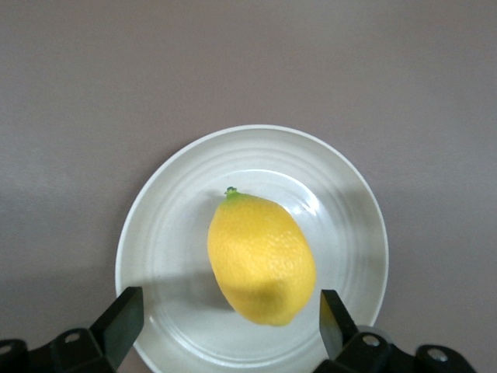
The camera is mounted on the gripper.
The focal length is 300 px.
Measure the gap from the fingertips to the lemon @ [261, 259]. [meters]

0.029 meters

